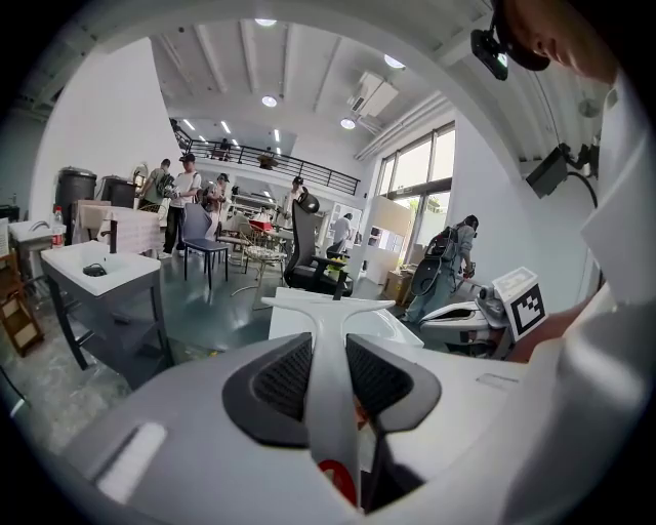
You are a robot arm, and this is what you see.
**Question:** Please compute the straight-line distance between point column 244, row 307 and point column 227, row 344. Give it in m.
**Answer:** Roughly 0.498 m.

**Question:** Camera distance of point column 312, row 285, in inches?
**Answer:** Roughly 42.6 in from the viewpoint.

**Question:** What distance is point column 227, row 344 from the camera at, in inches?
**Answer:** Approximately 32.5 in.

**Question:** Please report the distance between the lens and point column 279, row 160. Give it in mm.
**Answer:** I'd say 5827 mm.

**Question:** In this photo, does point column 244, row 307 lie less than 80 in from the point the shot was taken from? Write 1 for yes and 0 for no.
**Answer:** 1

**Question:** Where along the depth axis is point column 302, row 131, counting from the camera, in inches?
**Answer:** I'd estimate 213.1 in.

